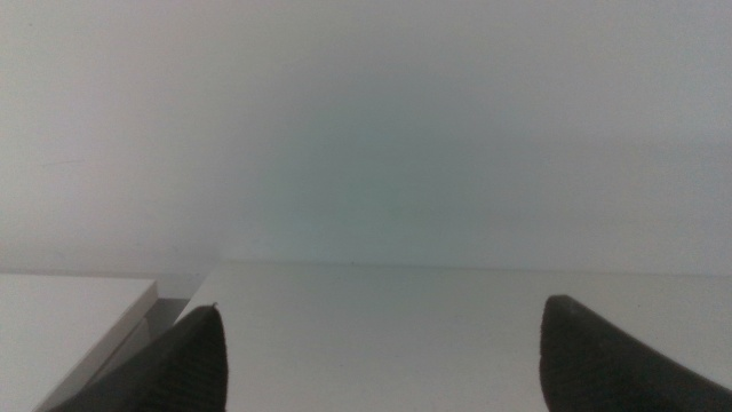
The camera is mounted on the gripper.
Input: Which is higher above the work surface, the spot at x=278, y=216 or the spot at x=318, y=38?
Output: The spot at x=318, y=38
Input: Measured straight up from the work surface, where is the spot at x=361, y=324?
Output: About 0 mm
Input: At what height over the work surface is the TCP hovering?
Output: About 216 mm
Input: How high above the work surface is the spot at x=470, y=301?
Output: About 0 mm
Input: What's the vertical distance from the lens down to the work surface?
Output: About 280 mm
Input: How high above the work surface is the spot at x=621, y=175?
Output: About 130 mm
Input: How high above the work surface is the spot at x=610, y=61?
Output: About 261 mm
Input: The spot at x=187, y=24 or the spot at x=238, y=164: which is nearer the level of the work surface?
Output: The spot at x=238, y=164
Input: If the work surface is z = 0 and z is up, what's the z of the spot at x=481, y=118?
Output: About 194 mm
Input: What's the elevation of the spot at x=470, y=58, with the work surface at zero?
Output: About 261 mm
